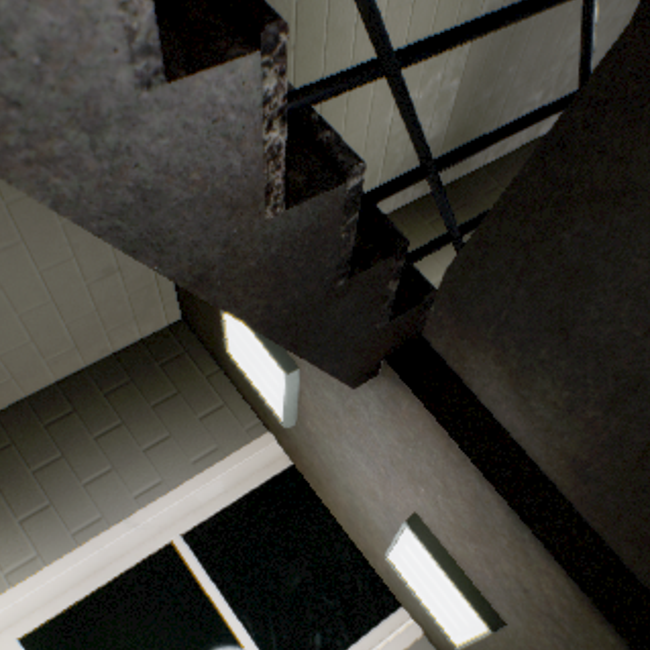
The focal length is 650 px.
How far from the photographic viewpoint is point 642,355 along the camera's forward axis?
145cm

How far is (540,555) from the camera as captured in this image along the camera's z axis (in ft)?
5.56

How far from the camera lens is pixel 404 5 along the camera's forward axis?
3.29m

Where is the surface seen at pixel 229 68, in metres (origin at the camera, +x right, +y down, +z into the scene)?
(-0.11, -0.31, 0.90)

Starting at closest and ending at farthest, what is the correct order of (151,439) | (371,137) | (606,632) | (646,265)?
(646,265) → (606,632) → (151,439) → (371,137)

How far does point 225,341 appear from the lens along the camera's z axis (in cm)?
315

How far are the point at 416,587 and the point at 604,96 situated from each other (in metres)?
1.93

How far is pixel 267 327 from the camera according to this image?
1.42 metres

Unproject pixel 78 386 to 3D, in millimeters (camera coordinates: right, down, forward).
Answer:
(-1314, 358, 3623)

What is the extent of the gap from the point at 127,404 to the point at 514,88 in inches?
121

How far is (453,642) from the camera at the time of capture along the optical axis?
2.50 metres

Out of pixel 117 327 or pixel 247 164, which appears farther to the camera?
pixel 117 327

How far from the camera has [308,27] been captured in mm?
3036

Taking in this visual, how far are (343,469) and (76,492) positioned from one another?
143cm

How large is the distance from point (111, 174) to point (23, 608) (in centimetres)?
284

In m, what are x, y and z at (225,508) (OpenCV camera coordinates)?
(-0.54, 1.01, 3.47)

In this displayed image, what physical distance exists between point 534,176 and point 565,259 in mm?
210

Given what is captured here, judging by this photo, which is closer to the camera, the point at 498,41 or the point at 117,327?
the point at 117,327

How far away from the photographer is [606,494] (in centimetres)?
159

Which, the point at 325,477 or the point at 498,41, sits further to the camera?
the point at 498,41

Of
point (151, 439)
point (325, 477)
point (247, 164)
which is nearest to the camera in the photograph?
point (247, 164)

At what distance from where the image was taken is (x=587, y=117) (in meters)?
1.51

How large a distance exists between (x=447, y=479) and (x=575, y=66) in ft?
12.1
